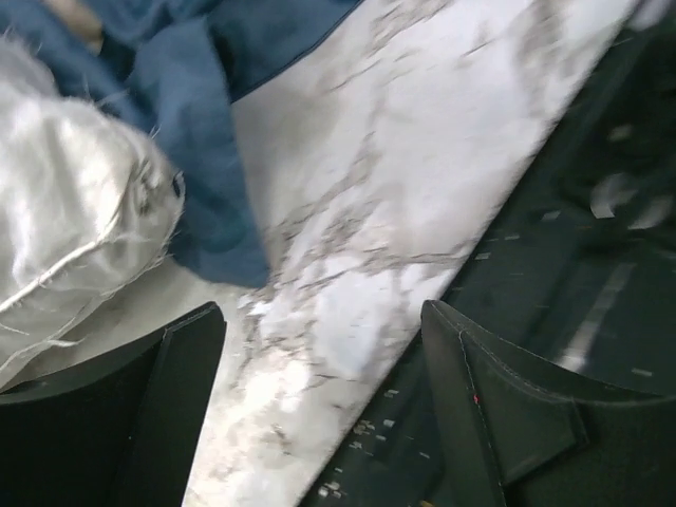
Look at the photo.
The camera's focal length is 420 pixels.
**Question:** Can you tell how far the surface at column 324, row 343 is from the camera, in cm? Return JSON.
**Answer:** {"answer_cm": 21.3}

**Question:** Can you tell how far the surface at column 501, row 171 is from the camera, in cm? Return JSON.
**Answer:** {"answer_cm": 22.0}

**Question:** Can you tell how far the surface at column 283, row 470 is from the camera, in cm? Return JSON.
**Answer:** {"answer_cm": 20.2}

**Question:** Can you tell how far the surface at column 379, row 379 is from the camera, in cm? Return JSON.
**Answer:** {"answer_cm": 20.5}

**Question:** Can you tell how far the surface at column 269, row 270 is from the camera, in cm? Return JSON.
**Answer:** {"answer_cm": 22.5}

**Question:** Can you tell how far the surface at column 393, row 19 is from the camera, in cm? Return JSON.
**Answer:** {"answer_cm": 25.0}

